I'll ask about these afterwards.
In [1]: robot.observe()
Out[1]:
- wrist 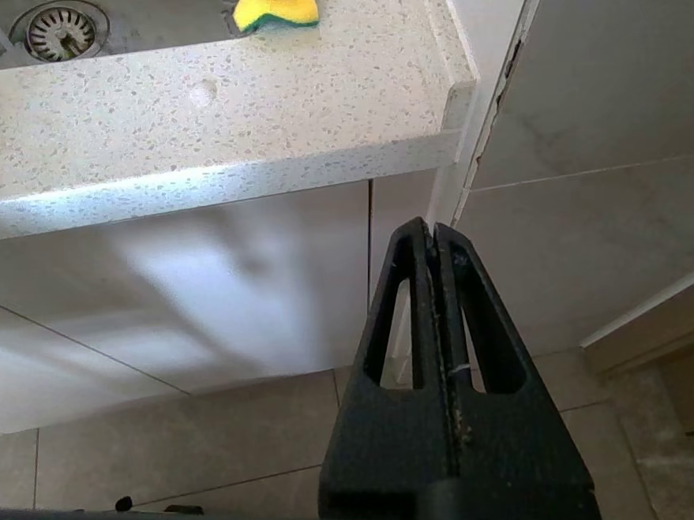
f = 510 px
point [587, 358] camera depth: 122.8 cm
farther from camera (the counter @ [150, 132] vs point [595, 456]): point [595, 456]
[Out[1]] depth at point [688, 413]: 108.2 cm
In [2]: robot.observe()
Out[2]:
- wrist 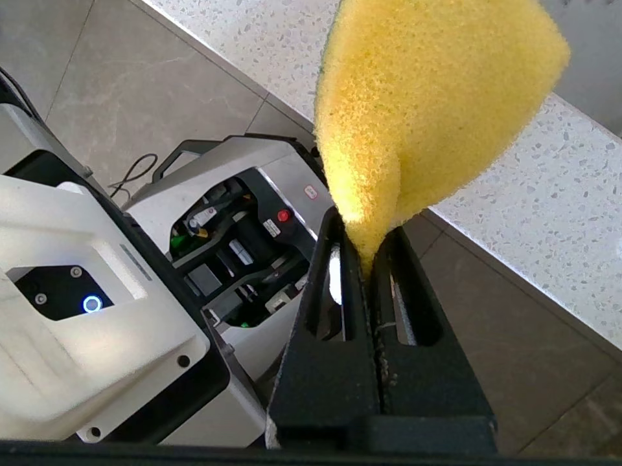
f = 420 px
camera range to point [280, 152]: 107.4 cm
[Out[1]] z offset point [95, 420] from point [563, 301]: 39.8 cm
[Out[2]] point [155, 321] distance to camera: 33.2 cm
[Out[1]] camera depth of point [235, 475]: 112.5 cm
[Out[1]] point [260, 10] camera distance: 34.4 cm
